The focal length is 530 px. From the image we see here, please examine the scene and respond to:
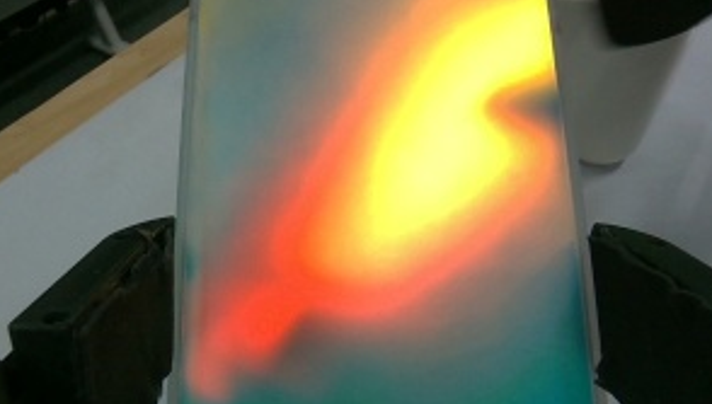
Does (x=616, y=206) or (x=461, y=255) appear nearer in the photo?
(x=461, y=255)

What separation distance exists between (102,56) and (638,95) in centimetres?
186.8

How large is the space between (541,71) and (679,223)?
217 mm

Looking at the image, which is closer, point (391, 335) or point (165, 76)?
point (391, 335)

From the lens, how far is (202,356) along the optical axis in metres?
0.075

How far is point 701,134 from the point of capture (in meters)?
0.306

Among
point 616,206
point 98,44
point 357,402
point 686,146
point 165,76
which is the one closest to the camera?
point 357,402

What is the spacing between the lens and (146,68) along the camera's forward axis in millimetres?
465

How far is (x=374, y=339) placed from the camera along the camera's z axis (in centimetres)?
7.7

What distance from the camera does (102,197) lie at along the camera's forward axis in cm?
32.5

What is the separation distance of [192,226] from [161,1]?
7.252 ft

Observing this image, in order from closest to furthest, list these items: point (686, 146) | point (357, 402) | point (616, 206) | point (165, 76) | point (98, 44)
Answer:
point (357, 402), point (616, 206), point (686, 146), point (165, 76), point (98, 44)

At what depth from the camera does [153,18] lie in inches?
76.25

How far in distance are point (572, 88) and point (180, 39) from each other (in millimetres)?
366

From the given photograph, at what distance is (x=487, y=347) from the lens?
79 mm

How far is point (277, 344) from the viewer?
0.076 metres

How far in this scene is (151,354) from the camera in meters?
0.074

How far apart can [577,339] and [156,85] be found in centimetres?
39.7

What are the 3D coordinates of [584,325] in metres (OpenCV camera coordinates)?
(0.035, 0.019, 0.082)

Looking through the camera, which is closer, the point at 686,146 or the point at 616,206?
the point at 616,206

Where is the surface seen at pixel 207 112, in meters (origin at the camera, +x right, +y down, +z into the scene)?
(-0.024, -0.014, 0.085)

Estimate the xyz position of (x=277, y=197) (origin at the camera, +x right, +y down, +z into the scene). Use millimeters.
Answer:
(-12, -1, 81)
